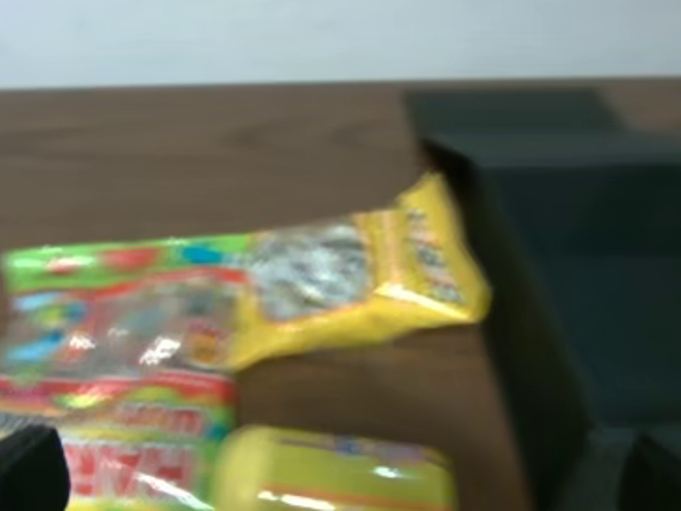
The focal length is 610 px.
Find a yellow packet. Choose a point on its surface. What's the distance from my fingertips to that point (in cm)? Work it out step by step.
Where the fingertips would meet: pixel (333, 461), depth ≈ 9.5 cm
Yellow packet: pixel (364, 276), depth ≈ 35.5 cm
Forward = object depth - fingertip depth = 35.5 - 9.5 = 26.0 cm
Right of the fingertips ≈ 1.6 cm
Down from the fingertips ≈ -1.6 cm
Distance = √(forward² + right² + down²) = √(26.0² + 1.6² + (-1.6)²) = 26.1 cm
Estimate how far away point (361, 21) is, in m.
0.567
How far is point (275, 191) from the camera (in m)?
0.470
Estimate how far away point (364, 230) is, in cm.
37.9
